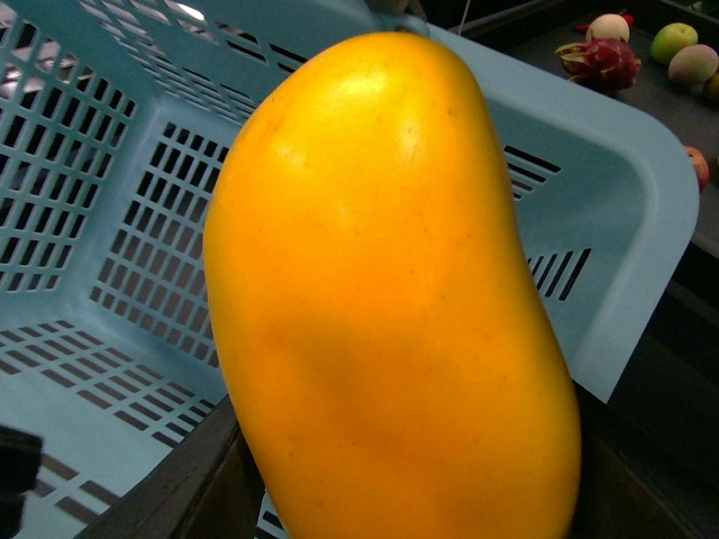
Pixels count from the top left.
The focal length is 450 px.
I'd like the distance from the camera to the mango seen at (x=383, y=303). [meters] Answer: 0.061m
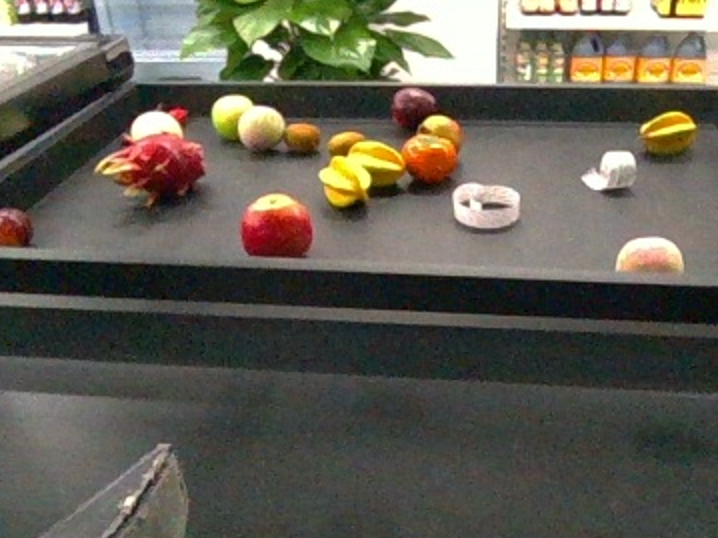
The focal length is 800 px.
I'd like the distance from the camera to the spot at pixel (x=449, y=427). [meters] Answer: 0.770m
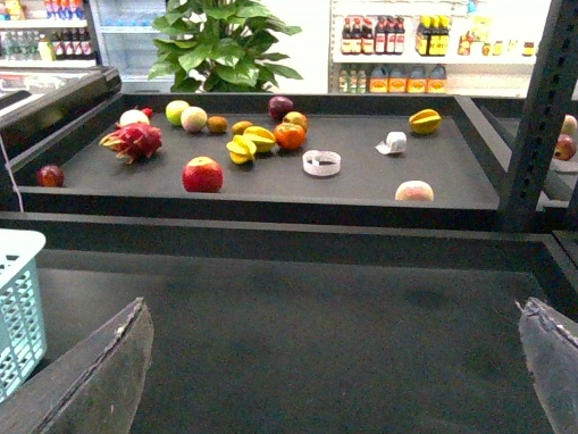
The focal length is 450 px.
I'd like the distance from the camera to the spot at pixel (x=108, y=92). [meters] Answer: 1.599m
